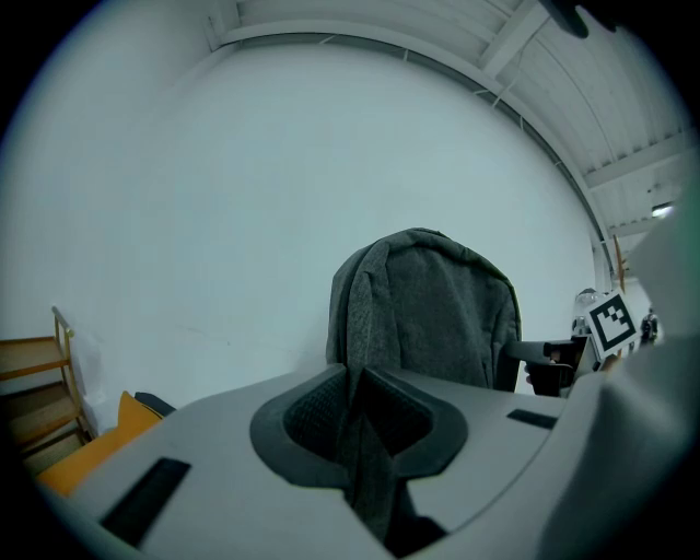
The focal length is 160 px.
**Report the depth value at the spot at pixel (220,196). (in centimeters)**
35.5 centimeters.

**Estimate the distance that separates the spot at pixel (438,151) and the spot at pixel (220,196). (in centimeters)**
73.7 centimeters.

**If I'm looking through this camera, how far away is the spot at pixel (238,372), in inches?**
13.0 inches.

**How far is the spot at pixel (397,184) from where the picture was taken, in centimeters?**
43.5 centimeters.

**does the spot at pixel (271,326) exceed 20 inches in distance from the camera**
No.

